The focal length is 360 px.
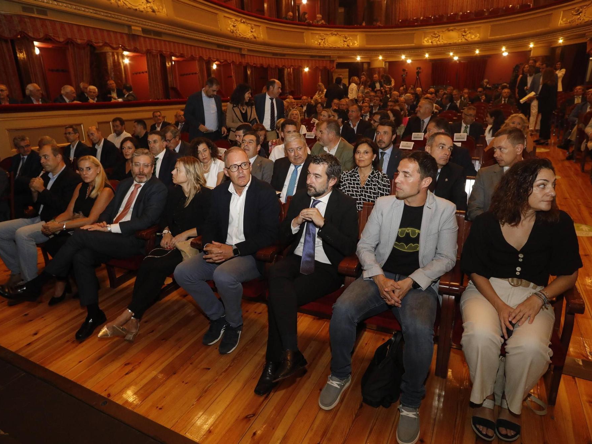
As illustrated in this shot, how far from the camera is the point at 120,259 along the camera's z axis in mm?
2869

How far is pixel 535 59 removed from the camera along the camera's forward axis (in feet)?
45.3

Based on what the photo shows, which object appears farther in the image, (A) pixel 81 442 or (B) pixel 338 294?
(B) pixel 338 294

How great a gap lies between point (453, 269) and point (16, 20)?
812 cm

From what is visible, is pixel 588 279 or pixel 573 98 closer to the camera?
pixel 588 279

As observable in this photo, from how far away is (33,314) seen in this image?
9.43 feet

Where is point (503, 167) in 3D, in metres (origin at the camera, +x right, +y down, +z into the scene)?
(1.52, -0.40, 2.73)

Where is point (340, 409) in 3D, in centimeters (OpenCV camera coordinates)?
(23, 98, 191)

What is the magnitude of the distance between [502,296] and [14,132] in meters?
6.53

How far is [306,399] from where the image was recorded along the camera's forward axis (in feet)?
6.50

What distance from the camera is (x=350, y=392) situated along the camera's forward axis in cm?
203

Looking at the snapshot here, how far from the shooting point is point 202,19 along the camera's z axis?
10202 mm

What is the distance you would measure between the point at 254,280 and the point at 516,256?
1.50 metres

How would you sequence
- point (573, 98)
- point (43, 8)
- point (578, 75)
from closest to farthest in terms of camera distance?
point (43, 8), point (573, 98), point (578, 75)

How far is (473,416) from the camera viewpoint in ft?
5.79

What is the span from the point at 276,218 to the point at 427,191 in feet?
3.21

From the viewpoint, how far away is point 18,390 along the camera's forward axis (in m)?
1.90

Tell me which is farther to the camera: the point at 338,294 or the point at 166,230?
the point at 166,230

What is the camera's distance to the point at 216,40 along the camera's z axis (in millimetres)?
10836

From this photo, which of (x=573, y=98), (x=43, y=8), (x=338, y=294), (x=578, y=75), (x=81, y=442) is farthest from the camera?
(x=578, y=75)

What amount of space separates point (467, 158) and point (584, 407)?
7.94 feet

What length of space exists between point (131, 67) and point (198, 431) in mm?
12107

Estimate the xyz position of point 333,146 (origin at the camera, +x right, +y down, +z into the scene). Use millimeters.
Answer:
(386, -790, 3826)
